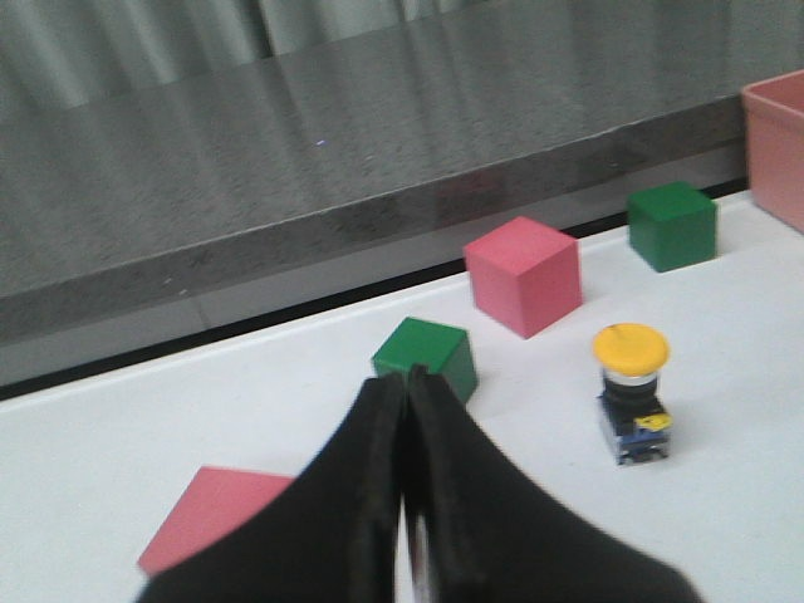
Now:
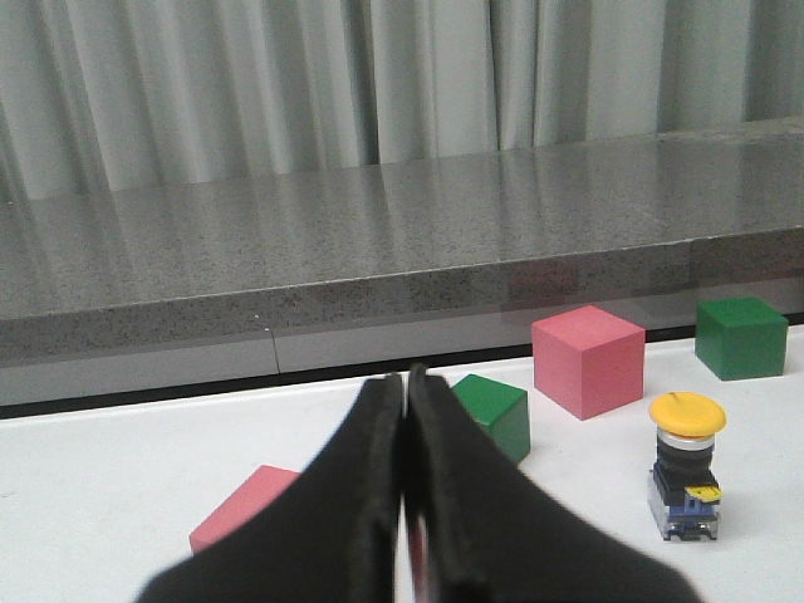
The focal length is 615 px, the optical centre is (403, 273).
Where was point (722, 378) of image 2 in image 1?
[659, 270]
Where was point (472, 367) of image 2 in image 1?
[408, 293]
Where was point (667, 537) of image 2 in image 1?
[621, 461]
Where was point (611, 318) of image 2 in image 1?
[542, 231]
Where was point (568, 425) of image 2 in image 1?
[512, 346]
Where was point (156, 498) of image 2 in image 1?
[99, 501]
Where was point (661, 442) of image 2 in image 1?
[607, 379]
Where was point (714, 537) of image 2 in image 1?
[665, 454]
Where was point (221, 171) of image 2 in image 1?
[96, 88]
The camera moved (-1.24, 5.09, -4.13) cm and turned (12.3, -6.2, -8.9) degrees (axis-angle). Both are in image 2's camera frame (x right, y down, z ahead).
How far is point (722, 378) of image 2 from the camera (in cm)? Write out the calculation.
Same point in image 1: (659, 270)
Lens distortion: small
With the camera's turn undone = (659, 270) rotated by (-12.3, 6.2, 8.9) degrees = (737, 456)
Disparity in y = 456 - 378 = 78 px
Pixels from centre = 456 - 273 = 183 px
Depth = (focal length * move down - pixels from centre * move ahead) / disparity = (615 * 5.09 - 183 * (-4.13)) / 78 = (3130.35 - (-755.79)) / 78 = 3886.14 / 78 = 49.8 cm
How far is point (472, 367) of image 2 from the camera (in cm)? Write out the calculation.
Same point in image 1: (408, 293)
Lens distortion: small
With the camera's turn undone = (408, 293) rotated by (-12.3, 6.2, 8.9) degrees = (462, 434)
Disparity in y = 434 - 367 = 67 px
Pixels from centre = 434 - 273 = 161 px
Depth = (focal length * move down - pixels from centre * move ahead) / disparity = (615 * 5.09 - 161 * (-4.13)) / 67 = (3130.35 - (-664.93)) / 67 = 3795.28 / 67 = 56.6 cm
